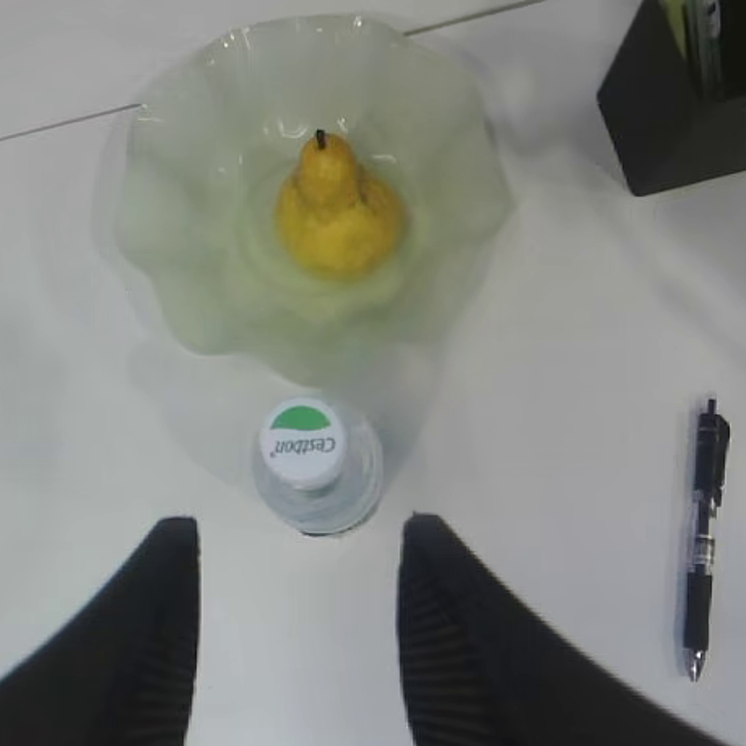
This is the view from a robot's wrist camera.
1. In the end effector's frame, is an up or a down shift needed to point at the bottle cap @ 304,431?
down
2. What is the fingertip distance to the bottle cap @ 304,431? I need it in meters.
0.167 meters
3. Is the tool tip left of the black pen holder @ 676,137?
yes
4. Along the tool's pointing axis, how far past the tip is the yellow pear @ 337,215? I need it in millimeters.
325 millimeters
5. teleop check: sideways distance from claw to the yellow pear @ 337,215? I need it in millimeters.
right 25 millimeters
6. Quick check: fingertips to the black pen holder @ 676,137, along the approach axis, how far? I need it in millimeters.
329 millimeters
